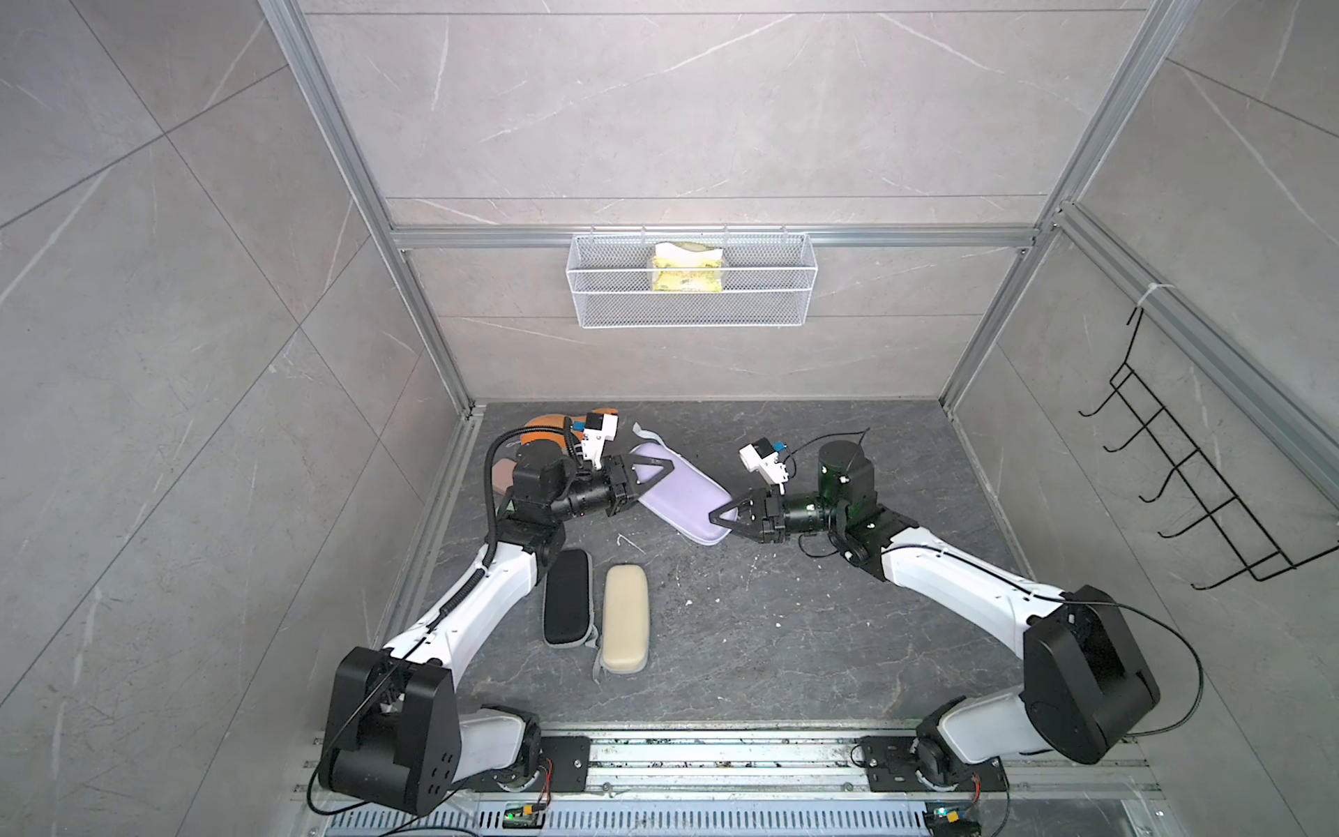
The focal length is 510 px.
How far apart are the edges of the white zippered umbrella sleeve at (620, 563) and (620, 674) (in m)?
0.182
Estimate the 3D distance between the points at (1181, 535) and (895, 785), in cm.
52.2
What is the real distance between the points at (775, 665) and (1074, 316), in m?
0.790
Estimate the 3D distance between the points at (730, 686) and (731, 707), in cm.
3.0
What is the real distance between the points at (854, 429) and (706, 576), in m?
0.514
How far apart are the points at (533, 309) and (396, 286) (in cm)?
25.7
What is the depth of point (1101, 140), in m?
0.803
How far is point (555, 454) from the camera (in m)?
0.630
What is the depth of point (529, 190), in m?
0.889
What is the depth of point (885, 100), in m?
0.780
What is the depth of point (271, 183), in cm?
68.5
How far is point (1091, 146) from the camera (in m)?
0.813
